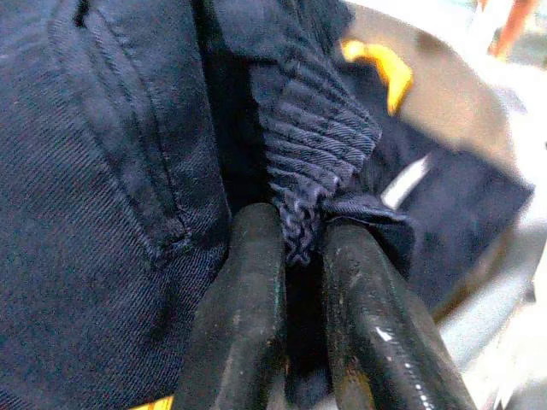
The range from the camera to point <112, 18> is 7.2cm.
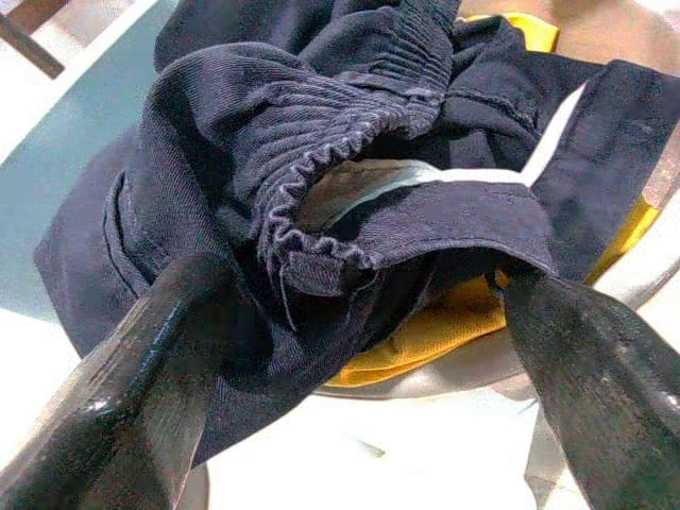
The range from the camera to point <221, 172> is 11.7cm.
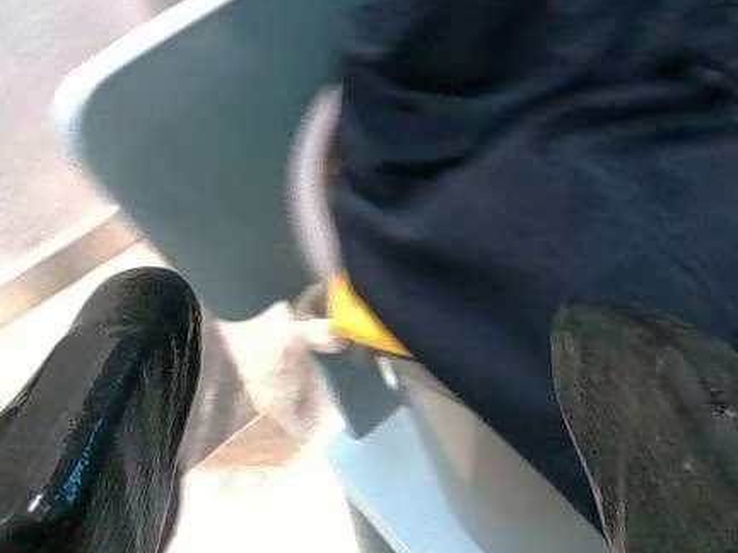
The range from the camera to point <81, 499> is 5.8cm.
